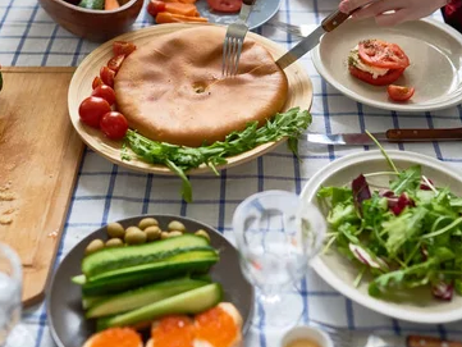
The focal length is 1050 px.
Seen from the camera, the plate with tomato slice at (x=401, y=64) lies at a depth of 1.4 m.
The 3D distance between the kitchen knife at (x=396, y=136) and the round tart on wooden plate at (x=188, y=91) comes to 0.3 m.
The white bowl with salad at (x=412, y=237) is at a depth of 1.2 m.
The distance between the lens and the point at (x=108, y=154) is 1.3 m.
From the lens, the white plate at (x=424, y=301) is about 1.1 m away.
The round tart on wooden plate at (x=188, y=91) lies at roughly 1.4 m from the camera.
